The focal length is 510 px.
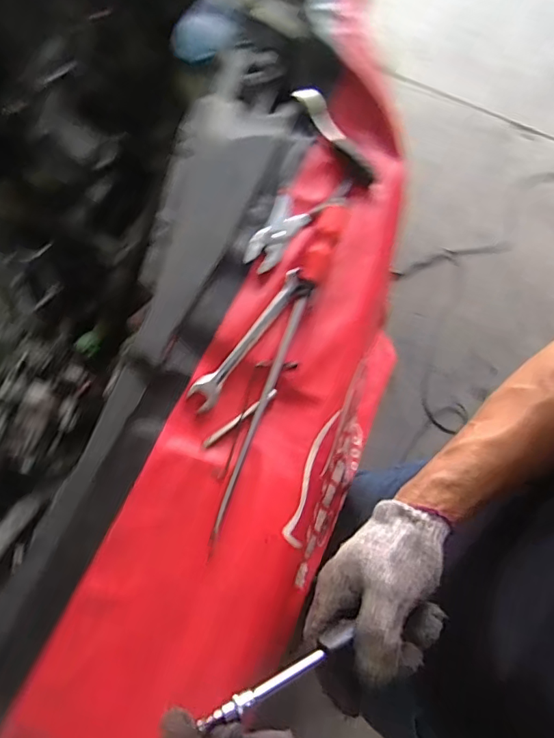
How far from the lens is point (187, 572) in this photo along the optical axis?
1.725ft

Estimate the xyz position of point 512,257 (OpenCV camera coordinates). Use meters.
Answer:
(0.838, -0.395, 1.806)

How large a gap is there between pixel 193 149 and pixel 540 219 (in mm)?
1696

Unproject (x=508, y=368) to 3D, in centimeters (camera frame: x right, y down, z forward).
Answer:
(78.9, -0.1, 173.2)

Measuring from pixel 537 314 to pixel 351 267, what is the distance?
1404mm

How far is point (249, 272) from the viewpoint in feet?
1.940

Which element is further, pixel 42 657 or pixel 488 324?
pixel 488 324

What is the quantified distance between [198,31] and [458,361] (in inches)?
50.46

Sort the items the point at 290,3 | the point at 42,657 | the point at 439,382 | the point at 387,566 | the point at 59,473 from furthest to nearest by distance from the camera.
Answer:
the point at 439,382, the point at 59,473, the point at 290,3, the point at 42,657, the point at 387,566

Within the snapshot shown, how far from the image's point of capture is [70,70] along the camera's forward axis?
735 millimetres

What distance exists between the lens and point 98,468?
0.518 metres

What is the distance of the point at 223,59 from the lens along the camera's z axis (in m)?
0.689

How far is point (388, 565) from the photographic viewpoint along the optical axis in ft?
1.124

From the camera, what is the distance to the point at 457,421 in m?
1.568

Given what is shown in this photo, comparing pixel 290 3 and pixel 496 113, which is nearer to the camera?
pixel 290 3

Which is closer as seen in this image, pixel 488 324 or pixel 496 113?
pixel 488 324

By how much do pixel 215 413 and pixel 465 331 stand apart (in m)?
1.345

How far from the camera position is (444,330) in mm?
1676

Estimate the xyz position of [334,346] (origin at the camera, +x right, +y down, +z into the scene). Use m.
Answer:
(0.070, -0.027, 0.619)

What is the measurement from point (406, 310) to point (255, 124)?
3.554ft

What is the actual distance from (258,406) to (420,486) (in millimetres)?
233

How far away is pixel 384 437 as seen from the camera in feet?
4.828

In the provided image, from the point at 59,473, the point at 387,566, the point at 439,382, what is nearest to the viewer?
the point at 387,566
